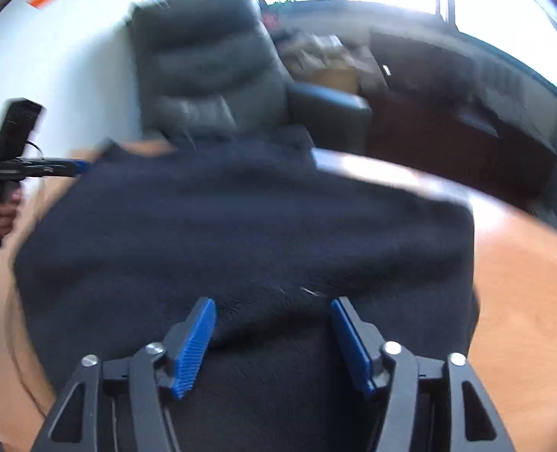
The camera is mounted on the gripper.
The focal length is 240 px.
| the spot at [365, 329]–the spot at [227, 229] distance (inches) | 4.2 |
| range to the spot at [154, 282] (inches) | 5.1 |
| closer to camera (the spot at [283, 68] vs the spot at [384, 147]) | spot at [283, 68] |
